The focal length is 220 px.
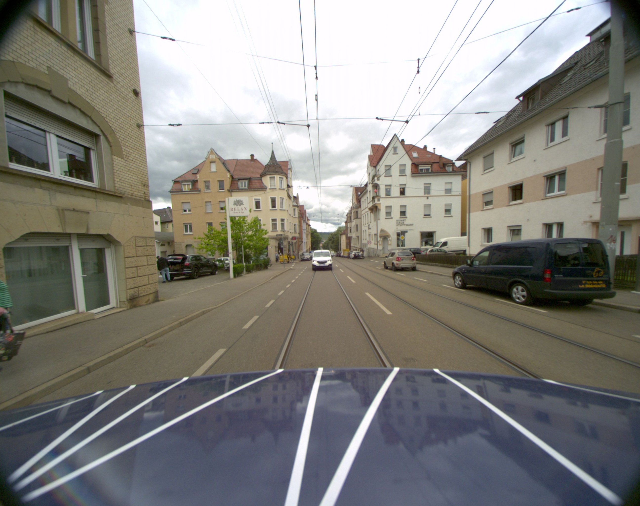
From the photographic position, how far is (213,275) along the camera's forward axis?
59.0 ft

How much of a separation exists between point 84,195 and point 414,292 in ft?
34.6

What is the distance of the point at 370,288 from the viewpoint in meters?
10.5

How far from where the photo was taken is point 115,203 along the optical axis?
619 centimetres

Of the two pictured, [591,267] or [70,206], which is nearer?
[70,206]

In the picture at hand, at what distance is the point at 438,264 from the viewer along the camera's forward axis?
18.1 m

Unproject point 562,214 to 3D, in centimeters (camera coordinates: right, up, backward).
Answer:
(1324, 226, -1233)

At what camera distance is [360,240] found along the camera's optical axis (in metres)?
55.2

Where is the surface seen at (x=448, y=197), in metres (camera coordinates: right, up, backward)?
(19.13, 8.74, -33.93)

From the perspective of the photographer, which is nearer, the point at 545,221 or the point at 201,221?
the point at 545,221

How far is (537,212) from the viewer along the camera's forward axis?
45.2ft

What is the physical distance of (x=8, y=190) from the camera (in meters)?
4.07

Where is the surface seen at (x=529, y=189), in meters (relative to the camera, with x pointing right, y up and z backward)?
(13.19, 4.20, -14.24)

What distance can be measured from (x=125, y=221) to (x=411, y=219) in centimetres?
3428

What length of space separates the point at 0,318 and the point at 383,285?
1116cm

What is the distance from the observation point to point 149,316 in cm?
631

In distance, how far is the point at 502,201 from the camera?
16419 millimetres

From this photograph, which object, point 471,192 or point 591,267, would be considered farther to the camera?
point 471,192

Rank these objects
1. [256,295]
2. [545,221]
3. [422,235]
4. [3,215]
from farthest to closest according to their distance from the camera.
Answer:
[422,235] > [545,221] > [256,295] > [3,215]

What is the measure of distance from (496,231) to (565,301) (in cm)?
1452

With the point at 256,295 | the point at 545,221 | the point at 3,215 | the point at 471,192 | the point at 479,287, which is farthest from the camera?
the point at 471,192

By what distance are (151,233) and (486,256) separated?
1112cm

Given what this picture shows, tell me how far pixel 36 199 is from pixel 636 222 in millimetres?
19173
